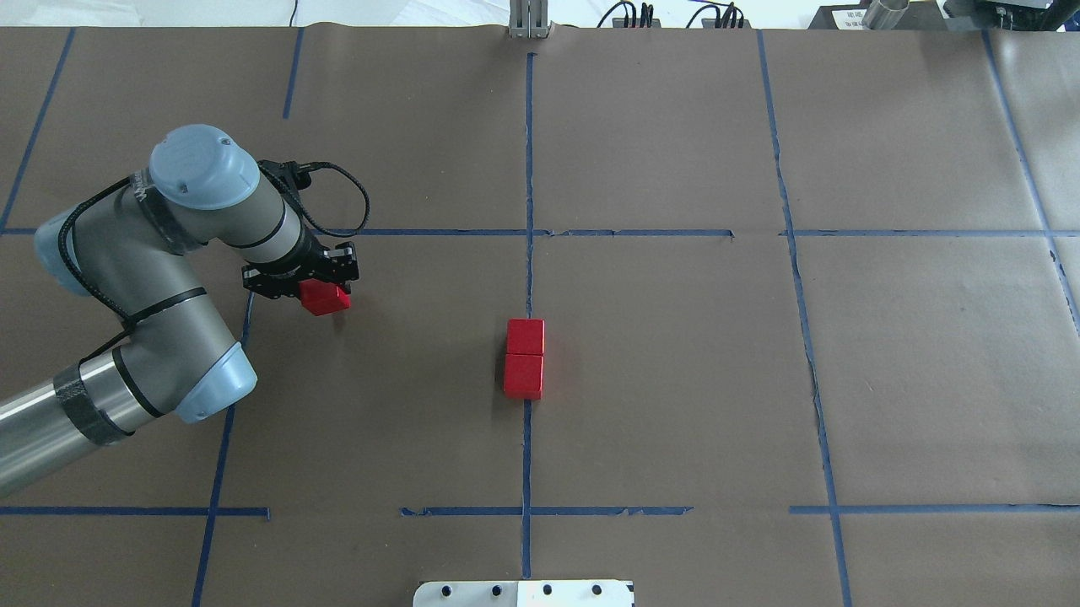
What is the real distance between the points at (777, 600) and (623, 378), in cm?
32.8
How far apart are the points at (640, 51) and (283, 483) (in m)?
0.88
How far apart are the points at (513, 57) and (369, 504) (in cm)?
75.0
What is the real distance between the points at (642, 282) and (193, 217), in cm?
57.5
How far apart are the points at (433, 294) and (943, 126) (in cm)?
87.9
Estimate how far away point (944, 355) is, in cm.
83.1
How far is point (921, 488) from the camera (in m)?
0.77
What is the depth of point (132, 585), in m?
0.72
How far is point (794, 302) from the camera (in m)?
0.86
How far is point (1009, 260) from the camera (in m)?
0.89
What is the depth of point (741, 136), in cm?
96.7
